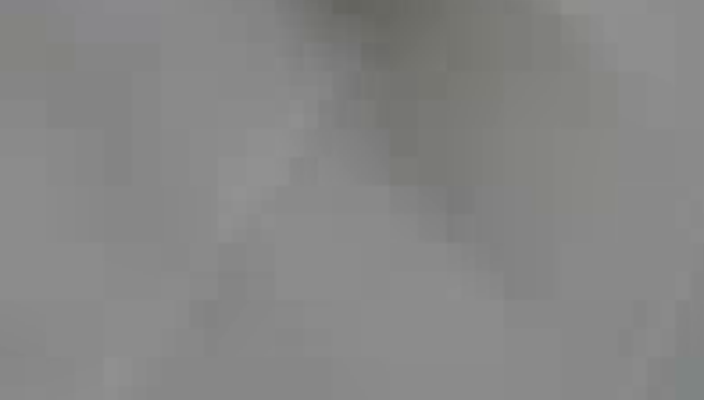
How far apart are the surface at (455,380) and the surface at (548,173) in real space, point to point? about 13.7 centimeters
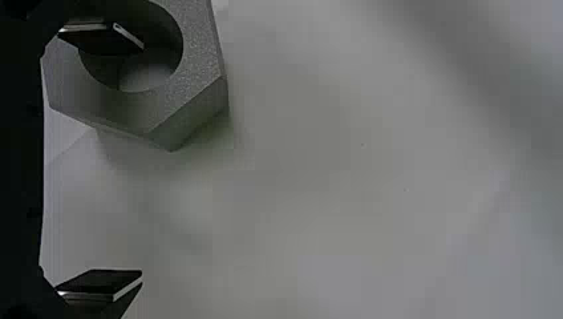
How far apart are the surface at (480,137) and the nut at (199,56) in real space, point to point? about 22.8 centimeters
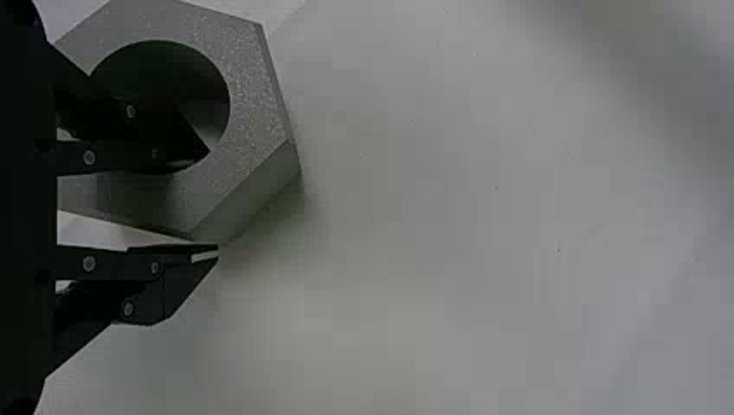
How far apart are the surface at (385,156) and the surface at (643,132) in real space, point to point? about 15.7 centimeters
